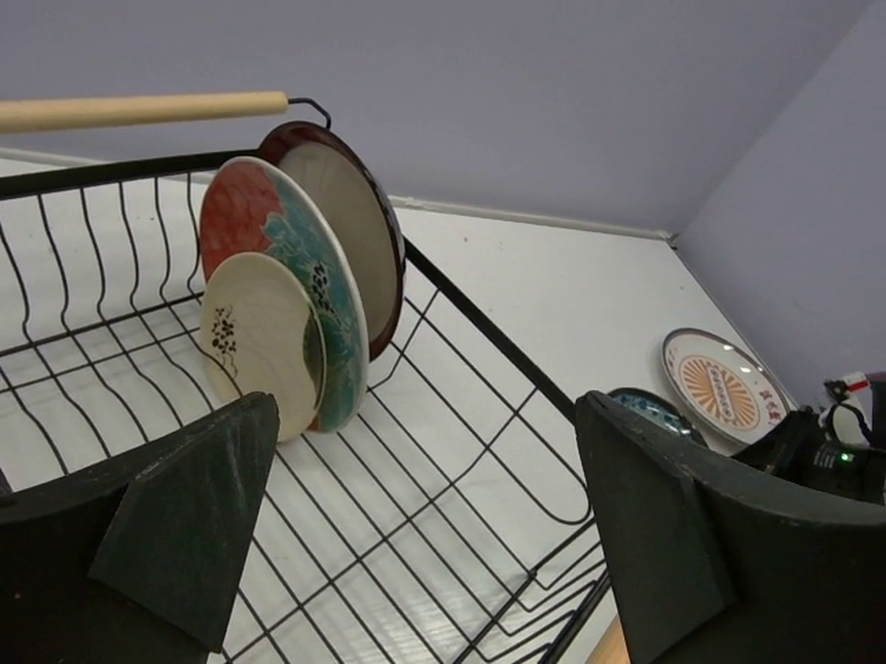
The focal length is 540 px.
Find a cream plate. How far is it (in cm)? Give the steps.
Location: (259, 321)
Endpoints: (238, 253), (289, 438)
Size in the image = sqrt((289 - 238)^2 + (438 - 253)^2) = 192 px
Actual size: about 14.8 cm
Distance from the camera = focal length * actual size / size in the image = 540 * 14.8 / 192 = 41.6 cm
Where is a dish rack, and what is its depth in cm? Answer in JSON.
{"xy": [425, 533], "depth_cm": 44.1}
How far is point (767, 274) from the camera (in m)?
0.887
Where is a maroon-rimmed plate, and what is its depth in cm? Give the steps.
Location: (306, 151)
Endpoints: (292, 122), (399, 315)
Size in the image = sqrt((399 - 292)^2 + (315 - 122)^2) = 221 px
Actual size: about 16.6 cm
Distance from the camera = focal length * actual size / size in the image = 540 * 16.6 / 221 = 40.6 cm
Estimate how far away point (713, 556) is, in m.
0.074
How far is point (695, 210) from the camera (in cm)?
100.7
